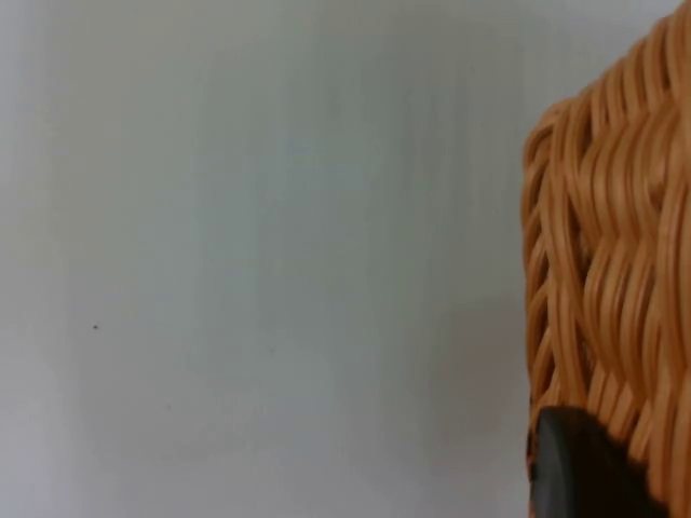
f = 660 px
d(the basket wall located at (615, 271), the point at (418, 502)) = 20 centimeters.
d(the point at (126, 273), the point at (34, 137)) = 5 centimeters.
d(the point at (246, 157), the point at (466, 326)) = 12 centimeters.
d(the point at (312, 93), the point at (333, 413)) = 12 centimeters.
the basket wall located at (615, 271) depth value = 11 centimeters.
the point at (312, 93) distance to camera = 24 centimeters.
